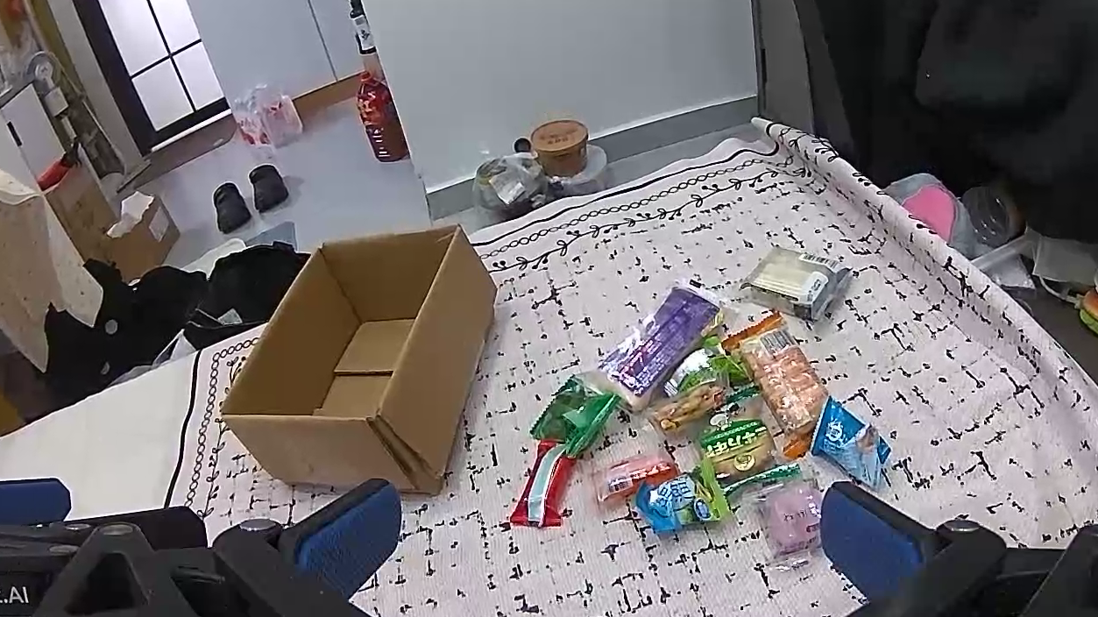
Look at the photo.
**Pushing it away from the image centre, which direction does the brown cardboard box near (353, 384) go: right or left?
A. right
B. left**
B. left

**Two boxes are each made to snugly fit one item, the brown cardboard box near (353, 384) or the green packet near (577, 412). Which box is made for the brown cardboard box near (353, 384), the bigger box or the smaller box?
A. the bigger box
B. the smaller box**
A. the bigger box

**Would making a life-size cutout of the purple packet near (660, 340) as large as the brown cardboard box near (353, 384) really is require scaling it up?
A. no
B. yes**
B. yes

